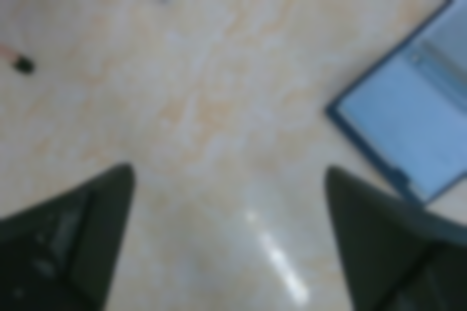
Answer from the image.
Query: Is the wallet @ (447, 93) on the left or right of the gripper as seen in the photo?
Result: right
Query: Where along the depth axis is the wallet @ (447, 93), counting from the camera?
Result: 24.0 cm
